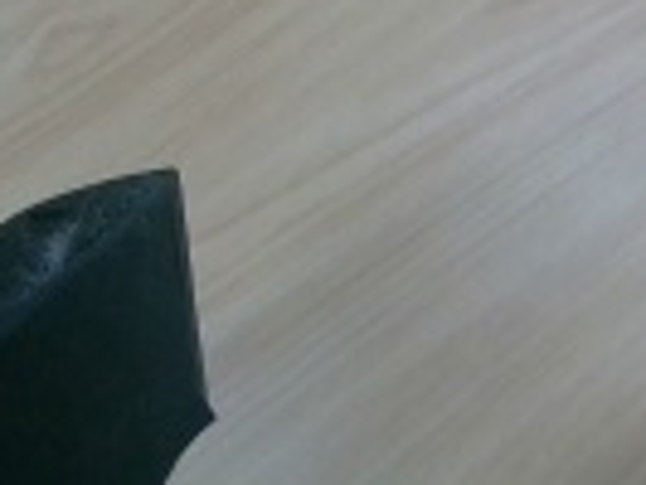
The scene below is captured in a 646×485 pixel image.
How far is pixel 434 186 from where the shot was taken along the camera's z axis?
22.7 cm

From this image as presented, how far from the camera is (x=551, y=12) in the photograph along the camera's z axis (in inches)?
9.59

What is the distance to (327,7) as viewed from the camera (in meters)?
0.255

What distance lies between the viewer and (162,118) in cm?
24.7

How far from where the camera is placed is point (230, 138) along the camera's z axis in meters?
0.241

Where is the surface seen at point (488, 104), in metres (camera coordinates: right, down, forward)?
(0.037, -0.031, 0.234)

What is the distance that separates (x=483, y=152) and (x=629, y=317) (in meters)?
0.049

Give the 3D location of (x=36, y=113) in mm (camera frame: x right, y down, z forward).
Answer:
(-60, -29, 253)

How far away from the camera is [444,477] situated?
0.198m

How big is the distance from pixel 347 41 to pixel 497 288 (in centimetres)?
7.3

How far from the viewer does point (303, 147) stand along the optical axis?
0.237 m

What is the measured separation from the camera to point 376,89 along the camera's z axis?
24.1 centimetres

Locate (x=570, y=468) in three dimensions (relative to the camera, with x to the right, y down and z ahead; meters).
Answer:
(0.046, 0.042, 0.194)

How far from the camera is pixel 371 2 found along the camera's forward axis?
25.3 centimetres
